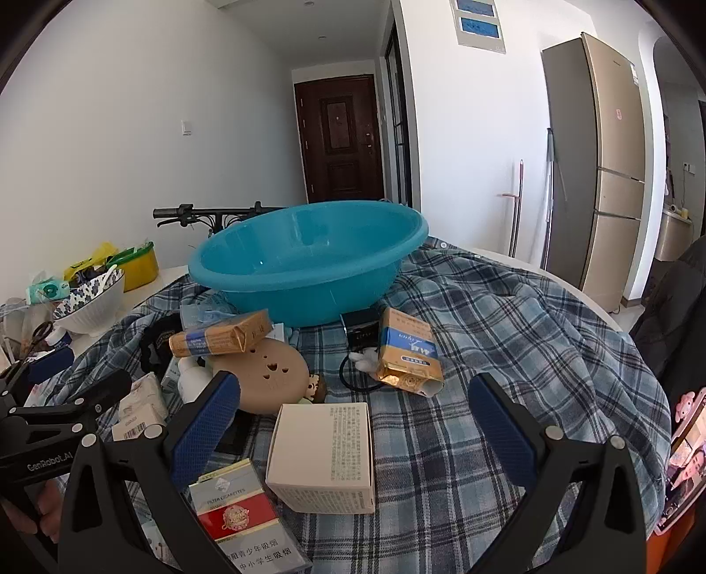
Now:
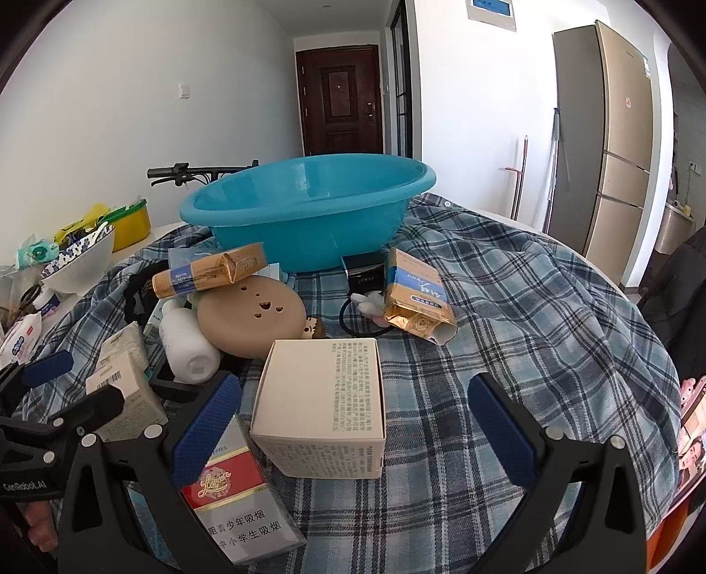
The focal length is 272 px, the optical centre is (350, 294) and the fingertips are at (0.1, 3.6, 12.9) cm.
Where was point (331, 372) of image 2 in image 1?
[329, 433]
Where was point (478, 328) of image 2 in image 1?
[466, 378]
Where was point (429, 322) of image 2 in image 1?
[417, 380]
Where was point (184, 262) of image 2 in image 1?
[197, 325]
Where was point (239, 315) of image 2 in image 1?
[250, 376]
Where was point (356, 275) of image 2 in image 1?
[354, 331]
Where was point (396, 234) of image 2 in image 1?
[392, 284]
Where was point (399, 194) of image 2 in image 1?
[391, 256]
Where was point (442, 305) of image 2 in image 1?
[430, 362]
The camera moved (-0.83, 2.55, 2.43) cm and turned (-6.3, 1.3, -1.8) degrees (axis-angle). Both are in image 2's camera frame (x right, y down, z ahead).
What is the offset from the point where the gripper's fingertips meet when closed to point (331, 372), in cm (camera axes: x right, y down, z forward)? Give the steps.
Match in image 1: (329, 433)
Lens distortion: too large to triangulate
Estimated depth ≈ 11.6 cm
Right of the camera = (x - centre x) · depth / focal length = (331 - 350) · 11.6 / 272 = -0.8 cm
Down from the camera = (y - centre y) · depth / focal length = (372 - 294) · 11.6 / 272 = 3.3 cm
From the fingertips = (right, down, depth) - fingertips = (-0.8, 3.3, 11.6) - (0.1, 3.6, 12.9) = (-0.9, -0.3, -1.3) cm
Between the fingers? yes
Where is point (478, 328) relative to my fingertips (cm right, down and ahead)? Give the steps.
Match in image 1: (466, 378)
Lens distortion: significant, but it mostly cancels in the depth
Without the rotation = (466, 378) rotated by (6.3, -1.3, 1.8) degrees = (454, 349)
Parallax in x = 454 - 478 = -24 px
Pixels from centre = 454 - 350 = 104 px
Depth = (focal length · move right - pixels from centre · move ahead) / parallax = (272 · (-0.83) - 104 · 2.43) / (-24) = (-225.76 - 252.72) / (-24) = -478.48 / (-24) = 19.9 cm
Right of the camera ≈ 10.2 cm
Down from the camera ≈ 2.7 cm
From the fingertips = (right, down, depth) - fingertips = (10.2, 2.7, 19.9) - (0.1, 3.6, 12.9) = (10.1, -0.9, 7.0) cm
Between the fingers? no
